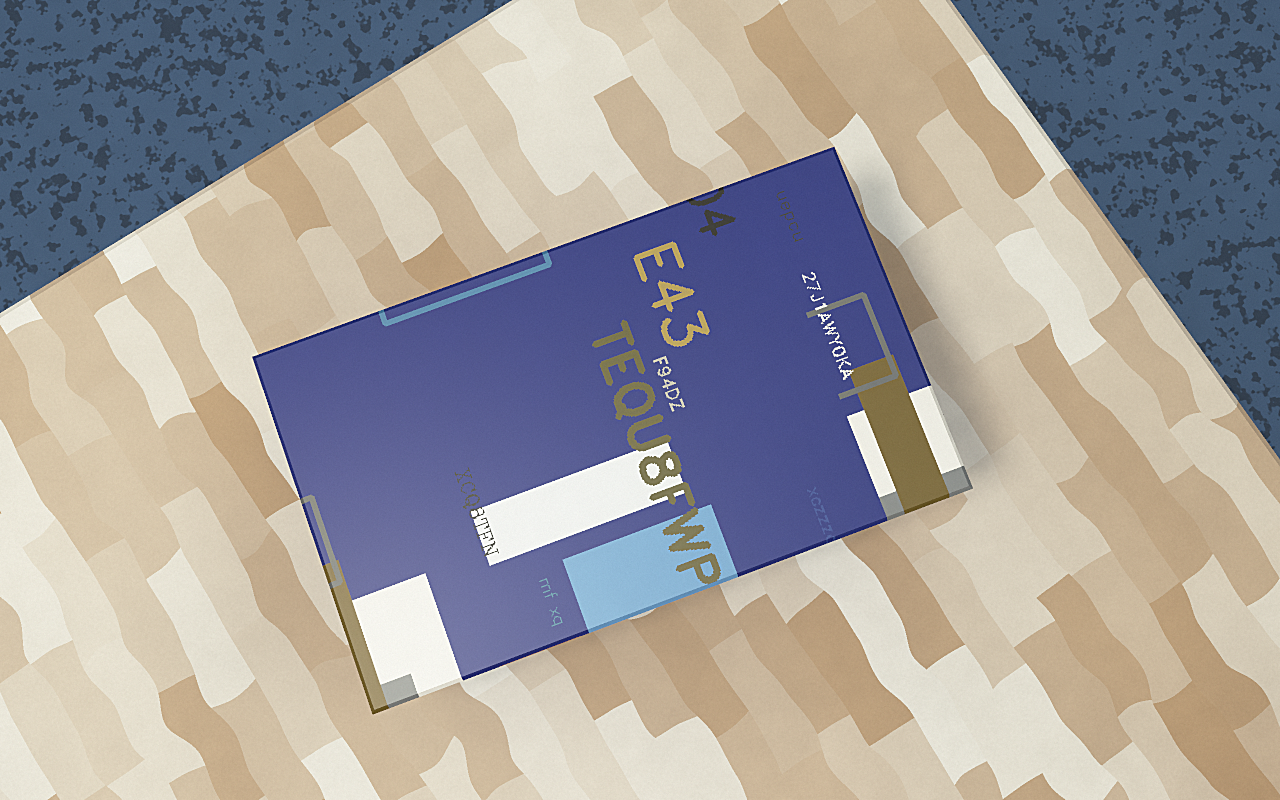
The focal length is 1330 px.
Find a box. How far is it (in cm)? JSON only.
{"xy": [607, 428], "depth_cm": 26.7}
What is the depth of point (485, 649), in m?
0.261
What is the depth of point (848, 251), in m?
0.272
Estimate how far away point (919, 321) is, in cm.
33.4
